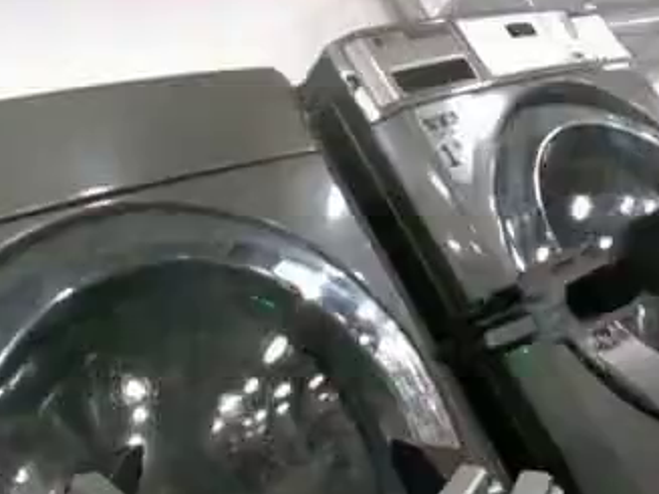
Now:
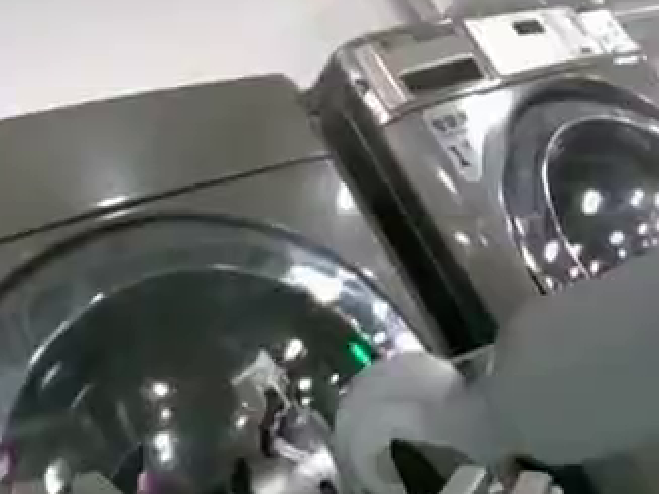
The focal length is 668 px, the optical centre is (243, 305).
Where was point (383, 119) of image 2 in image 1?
[374, 117]
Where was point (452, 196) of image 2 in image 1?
[442, 196]
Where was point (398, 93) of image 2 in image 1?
[389, 91]
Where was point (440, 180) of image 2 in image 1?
[430, 180]
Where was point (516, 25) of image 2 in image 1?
[509, 27]
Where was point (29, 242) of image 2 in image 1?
[7, 230]
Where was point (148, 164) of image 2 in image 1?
[133, 153]
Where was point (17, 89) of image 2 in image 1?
[2, 82]
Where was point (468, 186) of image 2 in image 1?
[459, 186]
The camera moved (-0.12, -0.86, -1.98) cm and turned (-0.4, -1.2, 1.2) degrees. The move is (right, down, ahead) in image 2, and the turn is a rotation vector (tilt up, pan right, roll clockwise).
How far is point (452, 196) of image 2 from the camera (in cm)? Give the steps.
In image 1: (442, 196)
Lens distortion: small
Corrected for the turn = (442, 196) rotated by (0.4, 1.2, -1.2) degrees = (455, 186)
Shift in y = 186 − 196 = -10 px
Pixels from centre = 186 − 305 = -119 px
Depth = (focal length × move down − pixels from centre × move ahead) ÷ shift = (668 × (-0.86) − (-119) × (-1.98)) ÷ (-10) = (-574.48 − 235.62) ÷ (-10) = -810.1 ÷ (-10) = 81.0 cm
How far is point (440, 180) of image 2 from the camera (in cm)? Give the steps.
In image 1: (430, 180)
Lens distortion: small
Corrected for the turn = (430, 180) rotated by (0.4, 1.2, -1.2) degrees = (443, 170)
Shift in y = 170 − 180 = -10 px
Pixels from centre = 170 − 305 = -135 px
Depth = (focal length × move down − pixels from centre × move ahead) ÷ shift = (668 × (-0.86) − (-135) × (-1.98)) ÷ (-10) = (-574.48 − 267.3) ÷ (-10) = -841.78 ÷ (-10) = 84.2 cm
